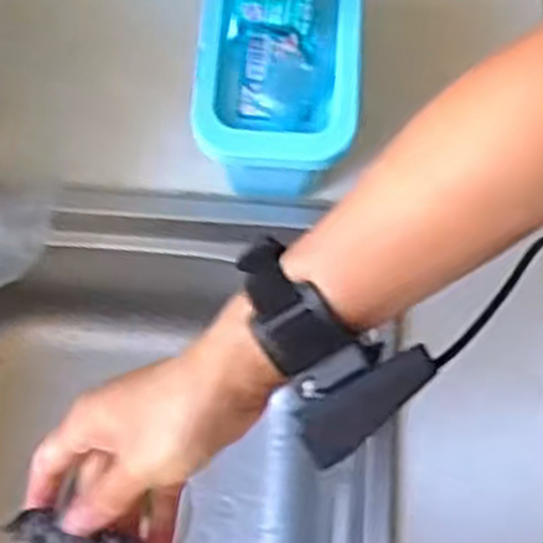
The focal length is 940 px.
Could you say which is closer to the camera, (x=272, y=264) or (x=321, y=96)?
(x=272, y=264)

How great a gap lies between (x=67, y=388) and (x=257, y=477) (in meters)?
0.159

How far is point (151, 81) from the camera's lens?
62.8 centimetres

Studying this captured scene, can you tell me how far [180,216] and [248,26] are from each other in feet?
0.470

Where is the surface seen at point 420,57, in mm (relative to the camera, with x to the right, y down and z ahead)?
(94, -134, 587)

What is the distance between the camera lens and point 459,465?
22.37 inches

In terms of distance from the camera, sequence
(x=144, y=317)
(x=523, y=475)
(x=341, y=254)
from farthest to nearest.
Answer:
(x=144, y=317) → (x=523, y=475) → (x=341, y=254)

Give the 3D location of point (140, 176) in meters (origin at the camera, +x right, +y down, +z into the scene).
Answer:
(-0.085, -0.061, 0.602)

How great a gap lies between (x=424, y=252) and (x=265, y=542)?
0.381 metres

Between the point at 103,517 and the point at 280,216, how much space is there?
21.6 centimetres

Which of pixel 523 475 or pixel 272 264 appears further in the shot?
pixel 523 475

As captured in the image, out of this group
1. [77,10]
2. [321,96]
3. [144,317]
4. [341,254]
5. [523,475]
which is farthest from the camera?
[144,317]

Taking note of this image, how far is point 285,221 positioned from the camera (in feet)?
1.916

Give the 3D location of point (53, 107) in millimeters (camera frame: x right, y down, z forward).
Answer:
(-143, -108, 608)

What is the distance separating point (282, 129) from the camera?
488 mm

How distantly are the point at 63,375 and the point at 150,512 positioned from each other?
10.01 inches

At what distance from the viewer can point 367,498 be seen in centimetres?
56.6

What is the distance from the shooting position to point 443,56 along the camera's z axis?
58.9 cm

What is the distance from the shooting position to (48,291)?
2.335 ft

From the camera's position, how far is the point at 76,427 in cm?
45.3

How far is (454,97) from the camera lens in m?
0.369

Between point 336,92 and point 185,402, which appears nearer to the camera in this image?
point 185,402

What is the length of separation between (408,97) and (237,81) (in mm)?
144
